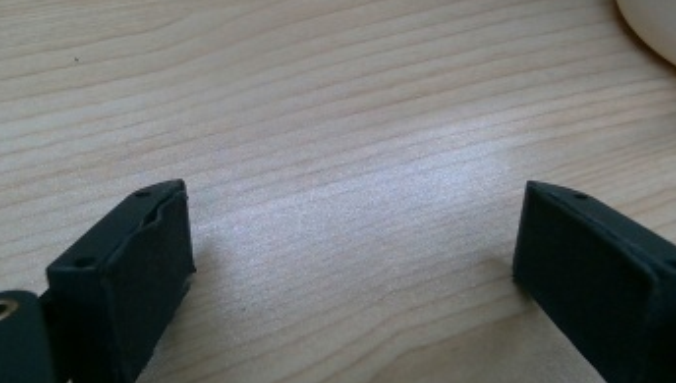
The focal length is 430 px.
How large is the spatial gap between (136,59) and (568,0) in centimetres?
14.8

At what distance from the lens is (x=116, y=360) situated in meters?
0.061

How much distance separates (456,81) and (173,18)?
0.095 metres

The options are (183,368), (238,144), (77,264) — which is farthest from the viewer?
(238,144)

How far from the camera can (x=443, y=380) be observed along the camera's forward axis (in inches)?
3.69

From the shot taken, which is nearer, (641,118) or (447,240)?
(447,240)

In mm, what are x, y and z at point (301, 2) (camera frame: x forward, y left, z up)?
(145, 13, 65)

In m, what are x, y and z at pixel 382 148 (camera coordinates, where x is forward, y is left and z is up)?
(0.120, -0.012, 0.012)

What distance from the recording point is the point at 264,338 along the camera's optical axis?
0.095m

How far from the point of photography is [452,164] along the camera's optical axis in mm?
119

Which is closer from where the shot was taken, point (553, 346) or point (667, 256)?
point (667, 256)

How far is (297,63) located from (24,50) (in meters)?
0.089

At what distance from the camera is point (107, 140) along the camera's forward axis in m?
0.116

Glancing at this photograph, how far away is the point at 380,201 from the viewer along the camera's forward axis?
0.112 metres

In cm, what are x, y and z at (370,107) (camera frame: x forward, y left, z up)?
(12.6, -0.9, 2.5)

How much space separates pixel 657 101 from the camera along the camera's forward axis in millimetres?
133

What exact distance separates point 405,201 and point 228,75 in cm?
6.6

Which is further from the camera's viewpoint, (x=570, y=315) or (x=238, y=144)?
(x=238, y=144)

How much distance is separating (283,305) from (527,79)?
0.100 meters

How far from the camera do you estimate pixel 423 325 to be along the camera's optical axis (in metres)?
0.099

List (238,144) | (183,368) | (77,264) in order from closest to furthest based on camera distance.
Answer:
1. (77,264)
2. (183,368)
3. (238,144)

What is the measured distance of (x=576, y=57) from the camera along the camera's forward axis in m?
0.140

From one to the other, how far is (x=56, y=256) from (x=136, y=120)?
0.140 ft
